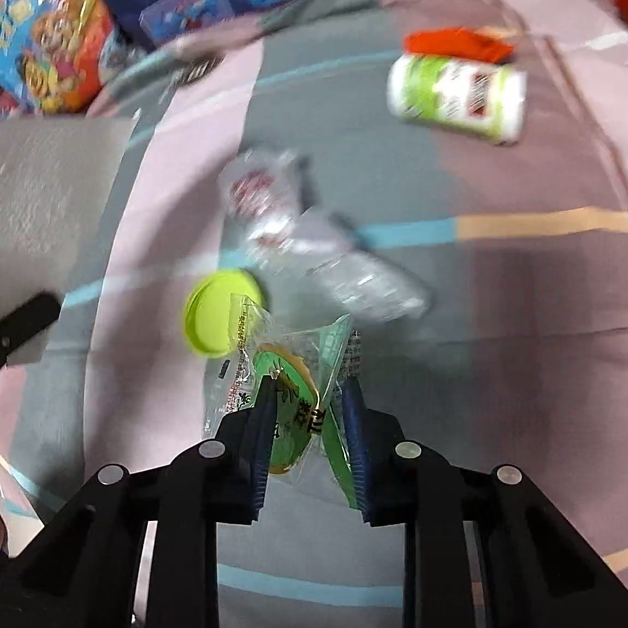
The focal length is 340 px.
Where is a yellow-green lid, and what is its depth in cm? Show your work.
Pixel: (213, 321)
Endpoints: (192, 348), (244, 271)
Span in the image = sqrt((244 - 192)**2 + (348 - 271)**2) = 93 px
True span ~ 6.1 cm
Distance from the camera = focal length * true span / span in the image = 340 * 6.1 / 93 = 22.3 cm
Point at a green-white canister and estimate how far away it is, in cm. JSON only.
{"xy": [459, 97], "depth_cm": 16.7}
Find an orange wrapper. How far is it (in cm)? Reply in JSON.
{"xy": [456, 42], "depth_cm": 16.5}
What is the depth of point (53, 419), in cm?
24.7
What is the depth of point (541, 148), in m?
0.176
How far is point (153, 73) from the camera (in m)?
0.381
